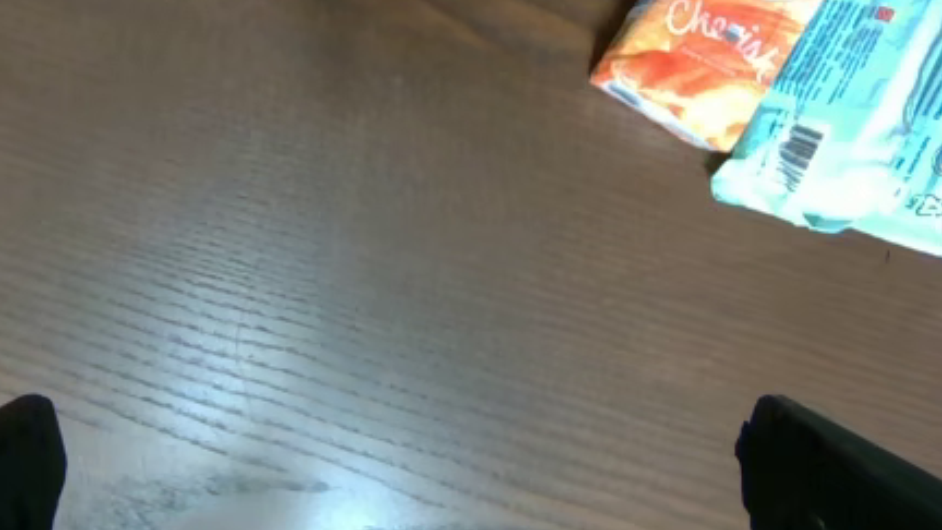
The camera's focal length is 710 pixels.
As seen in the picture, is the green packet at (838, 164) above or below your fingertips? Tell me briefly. The green packet at (838, 164) appears above the fingertips in the picture.
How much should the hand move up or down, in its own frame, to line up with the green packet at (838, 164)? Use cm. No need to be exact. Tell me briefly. Go 3 cm down.
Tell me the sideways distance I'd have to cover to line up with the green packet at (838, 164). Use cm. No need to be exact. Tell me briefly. 16 cm right, roughly.
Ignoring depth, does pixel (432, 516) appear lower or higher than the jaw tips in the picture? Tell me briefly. In the picture, pixel (432, 516) appears lower than the jaw tips.
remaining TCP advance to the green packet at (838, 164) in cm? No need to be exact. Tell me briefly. 16 cm from the fingertips.
